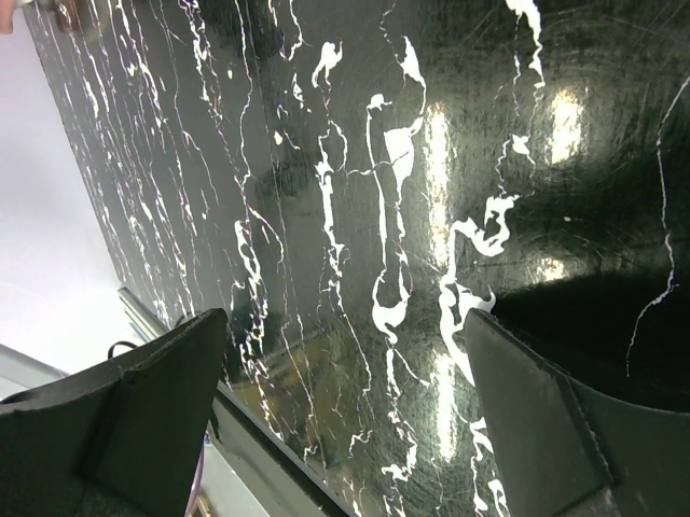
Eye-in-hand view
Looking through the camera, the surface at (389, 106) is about 0.147 meters away.
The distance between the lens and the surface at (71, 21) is 0.407 meters.
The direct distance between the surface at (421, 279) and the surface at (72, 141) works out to 0.655 meters.
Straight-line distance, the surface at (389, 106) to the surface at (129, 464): 0.128 meters.
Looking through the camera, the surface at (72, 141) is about 0.616 meters away.
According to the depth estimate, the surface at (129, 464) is 0.083 meters from the camera.
